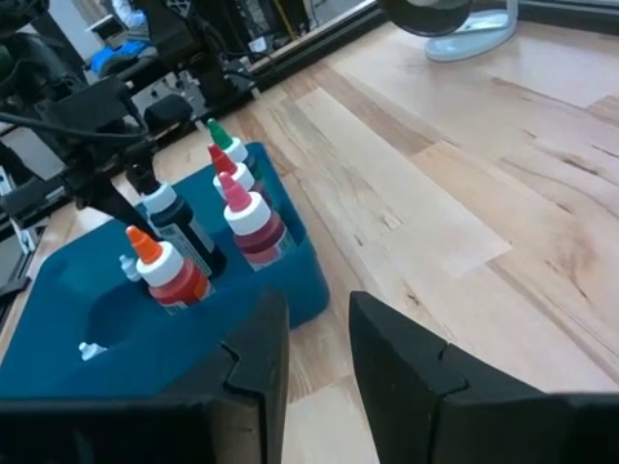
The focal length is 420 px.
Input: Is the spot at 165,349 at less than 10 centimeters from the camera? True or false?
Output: False
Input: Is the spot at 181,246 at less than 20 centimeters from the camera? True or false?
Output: False
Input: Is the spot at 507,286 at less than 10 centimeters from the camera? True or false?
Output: False
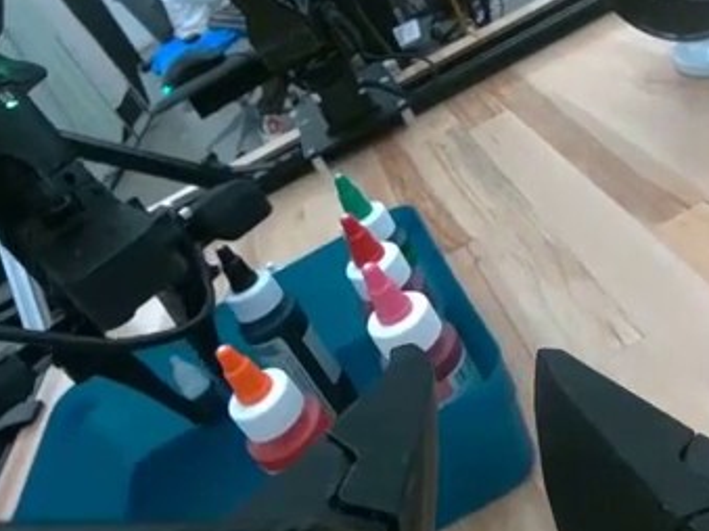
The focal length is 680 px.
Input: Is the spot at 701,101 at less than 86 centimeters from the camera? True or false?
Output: True
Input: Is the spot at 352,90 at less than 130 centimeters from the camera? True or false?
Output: True
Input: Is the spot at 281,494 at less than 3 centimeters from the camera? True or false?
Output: False
